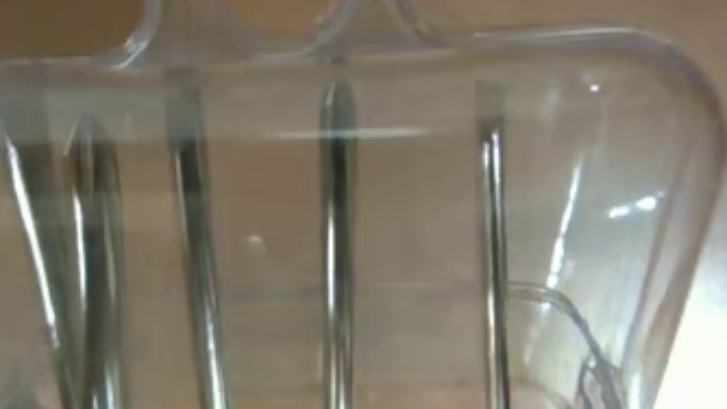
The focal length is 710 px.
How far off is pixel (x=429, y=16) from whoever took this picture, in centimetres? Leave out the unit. 20.5
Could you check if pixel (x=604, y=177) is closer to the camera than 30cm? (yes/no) yes
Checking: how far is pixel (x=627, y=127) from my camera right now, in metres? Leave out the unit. 0.196
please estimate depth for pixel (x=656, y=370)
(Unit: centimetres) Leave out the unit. 23.0
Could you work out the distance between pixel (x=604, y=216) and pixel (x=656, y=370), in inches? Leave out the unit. 2.3
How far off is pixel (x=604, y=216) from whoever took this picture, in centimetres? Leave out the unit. 20.5
